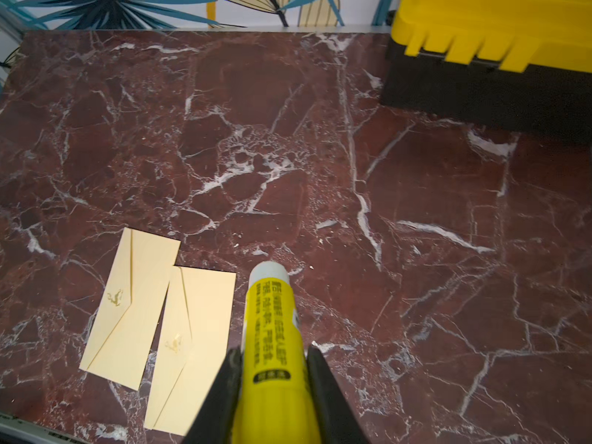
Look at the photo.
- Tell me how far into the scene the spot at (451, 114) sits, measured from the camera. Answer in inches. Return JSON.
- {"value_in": 16}
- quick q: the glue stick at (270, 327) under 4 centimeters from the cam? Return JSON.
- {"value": false}
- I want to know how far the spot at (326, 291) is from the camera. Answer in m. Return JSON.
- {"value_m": 0.38}
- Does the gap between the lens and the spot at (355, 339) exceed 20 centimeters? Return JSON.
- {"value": true}
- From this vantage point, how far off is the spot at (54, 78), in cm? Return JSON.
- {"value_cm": 49}
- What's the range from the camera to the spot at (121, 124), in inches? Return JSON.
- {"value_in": 18}
